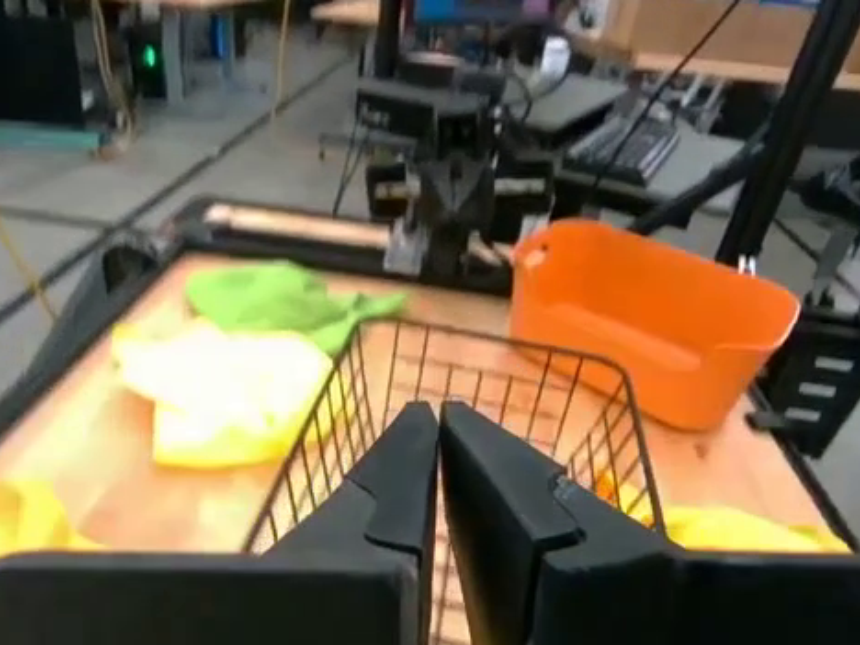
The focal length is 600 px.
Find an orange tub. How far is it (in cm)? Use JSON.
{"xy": [620, 296], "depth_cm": 78.5}
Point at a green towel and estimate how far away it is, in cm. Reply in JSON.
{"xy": [260, 296], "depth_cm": 69.6}
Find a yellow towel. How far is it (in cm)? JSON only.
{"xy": [2, 520], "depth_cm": 40.9}
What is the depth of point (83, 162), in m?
4.178
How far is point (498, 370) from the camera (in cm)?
69.0
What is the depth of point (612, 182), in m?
1.122
